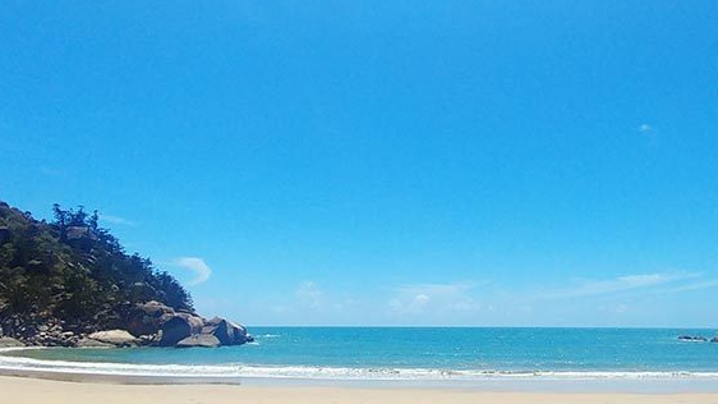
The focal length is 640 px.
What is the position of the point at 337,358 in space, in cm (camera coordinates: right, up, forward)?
(-170, -1532, 6401)

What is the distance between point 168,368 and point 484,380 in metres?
21.1

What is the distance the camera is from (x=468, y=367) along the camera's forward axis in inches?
1995

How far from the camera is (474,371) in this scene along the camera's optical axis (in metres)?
43.4

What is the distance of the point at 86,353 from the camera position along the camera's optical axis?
6483 cm

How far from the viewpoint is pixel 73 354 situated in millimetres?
60742

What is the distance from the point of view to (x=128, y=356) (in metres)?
63.0

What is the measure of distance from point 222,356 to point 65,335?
2480cm

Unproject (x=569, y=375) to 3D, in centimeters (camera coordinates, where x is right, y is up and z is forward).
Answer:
(1324, -1082, 3909)

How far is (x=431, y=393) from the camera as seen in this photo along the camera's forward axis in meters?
28.5

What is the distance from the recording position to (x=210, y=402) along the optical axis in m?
24.6

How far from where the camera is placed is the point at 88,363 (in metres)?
48.1

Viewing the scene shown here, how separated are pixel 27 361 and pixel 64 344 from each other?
31493 millimetres

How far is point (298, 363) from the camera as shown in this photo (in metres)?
56.6

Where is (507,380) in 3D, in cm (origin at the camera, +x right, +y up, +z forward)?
(862, -1016, 3612)
